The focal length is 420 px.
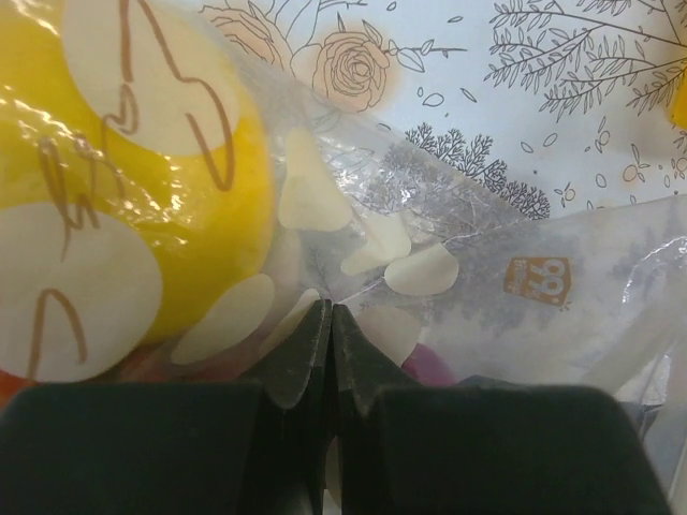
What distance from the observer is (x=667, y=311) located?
0.245 meters

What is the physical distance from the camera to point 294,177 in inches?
5.80

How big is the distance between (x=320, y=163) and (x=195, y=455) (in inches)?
5.11

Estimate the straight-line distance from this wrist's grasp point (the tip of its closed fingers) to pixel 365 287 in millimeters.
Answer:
20

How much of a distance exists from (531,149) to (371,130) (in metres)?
0.073

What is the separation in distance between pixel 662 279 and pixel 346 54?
218mm

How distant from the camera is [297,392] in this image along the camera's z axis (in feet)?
0.241

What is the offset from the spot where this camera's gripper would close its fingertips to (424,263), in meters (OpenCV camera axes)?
(0.038, -0.017, 0.025)

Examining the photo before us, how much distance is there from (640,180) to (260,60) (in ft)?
0.611

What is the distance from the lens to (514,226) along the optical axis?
188 mm

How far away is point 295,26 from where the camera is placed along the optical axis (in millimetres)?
134

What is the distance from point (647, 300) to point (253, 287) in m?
0.234

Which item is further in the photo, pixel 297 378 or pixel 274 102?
pixel 274 102

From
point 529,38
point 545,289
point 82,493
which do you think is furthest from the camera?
point 545,289

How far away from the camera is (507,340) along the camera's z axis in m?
0.209

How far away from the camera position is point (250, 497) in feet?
0.103

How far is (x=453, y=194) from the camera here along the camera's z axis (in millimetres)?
172

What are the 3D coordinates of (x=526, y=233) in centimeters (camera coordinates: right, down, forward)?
(8.7, -1.3, 19.1)

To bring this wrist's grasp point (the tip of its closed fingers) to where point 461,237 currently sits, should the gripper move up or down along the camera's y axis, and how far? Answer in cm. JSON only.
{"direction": "up", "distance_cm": 2.8}

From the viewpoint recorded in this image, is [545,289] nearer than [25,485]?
No

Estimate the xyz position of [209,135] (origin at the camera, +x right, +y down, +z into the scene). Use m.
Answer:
(-0.030, -0.030, 0.100)

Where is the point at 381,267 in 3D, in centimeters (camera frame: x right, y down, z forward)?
(1.8, 0.2, 16.3)

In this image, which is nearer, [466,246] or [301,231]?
[301,231]

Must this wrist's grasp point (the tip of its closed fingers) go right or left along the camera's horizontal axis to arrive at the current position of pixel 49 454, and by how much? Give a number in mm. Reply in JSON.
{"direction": "left", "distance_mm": 19}

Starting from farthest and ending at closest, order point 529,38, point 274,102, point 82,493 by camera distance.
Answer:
1. point 529,38
2. point 274,102
3. point 82,493

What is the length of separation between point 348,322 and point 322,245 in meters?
0.041

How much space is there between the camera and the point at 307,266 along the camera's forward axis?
0.152 metres
